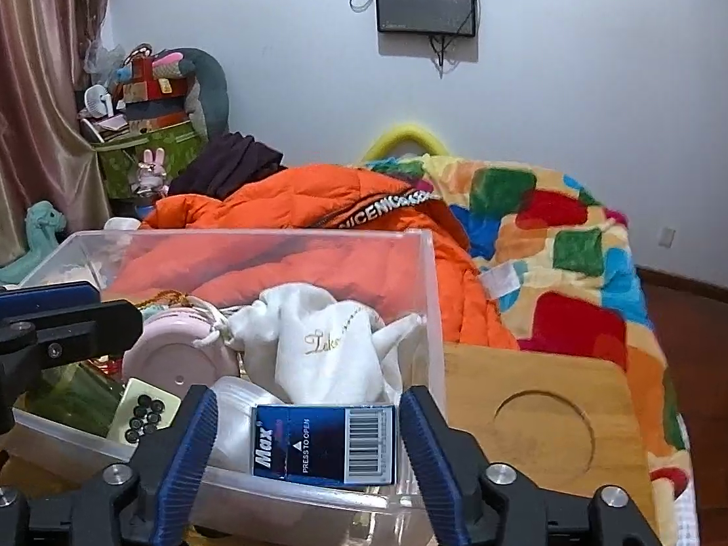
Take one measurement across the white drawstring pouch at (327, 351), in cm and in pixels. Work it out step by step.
Actual size ~ 8.5 cm
Edge pixels: (226, 323), (401, 372)
Apparent size = sqrt((401 - 226)**2 + (372 - 323)**2) = 182 px
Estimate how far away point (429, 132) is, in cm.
157.1
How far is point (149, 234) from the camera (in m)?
0.26
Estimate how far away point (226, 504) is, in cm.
14.3
